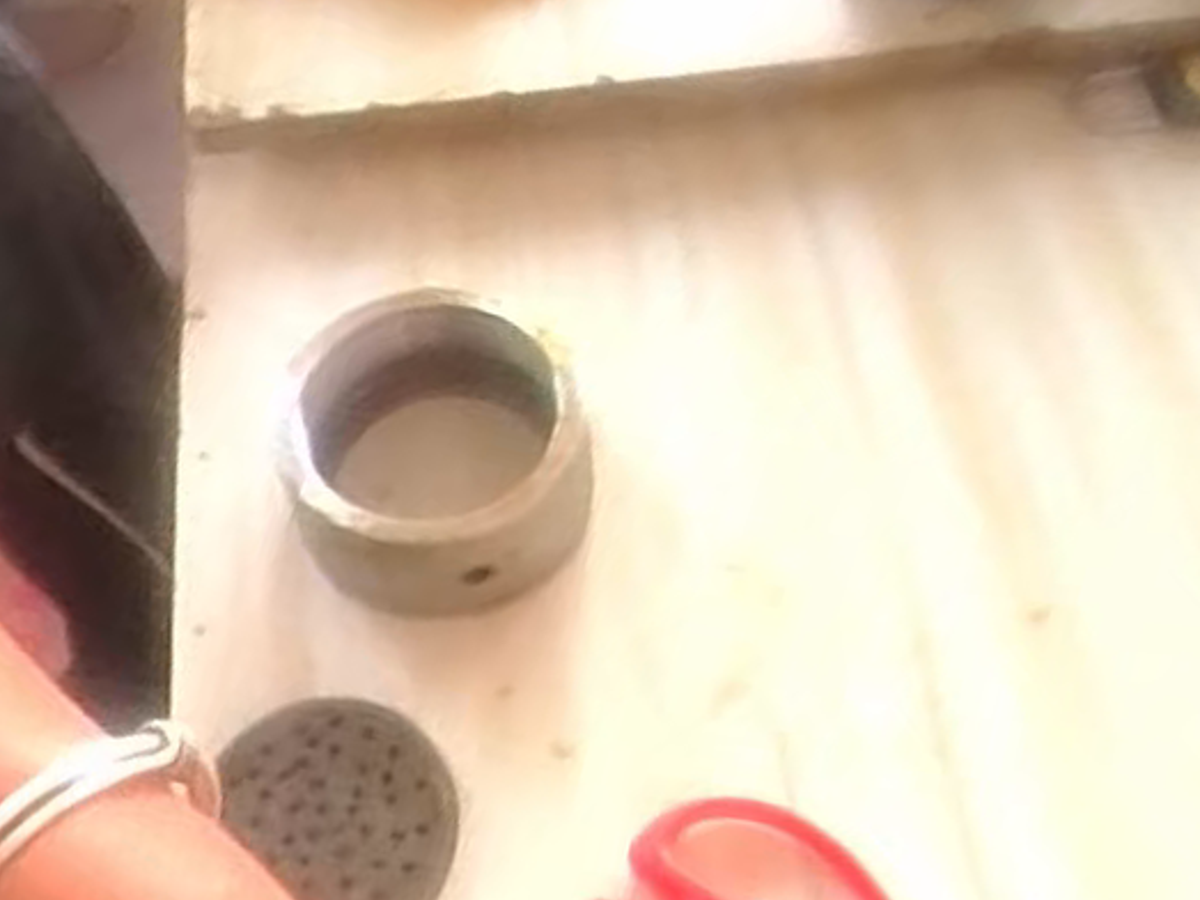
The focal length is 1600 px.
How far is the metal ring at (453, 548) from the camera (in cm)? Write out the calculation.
Edges: (434, 289), (434, 617)
Real size ≈ 11.2 cm
Apparent size = 617 − 289 = 328 px
Distance = focal length × real size / apparent size = 1600 × 11.2 / 328 = 54.6 cm
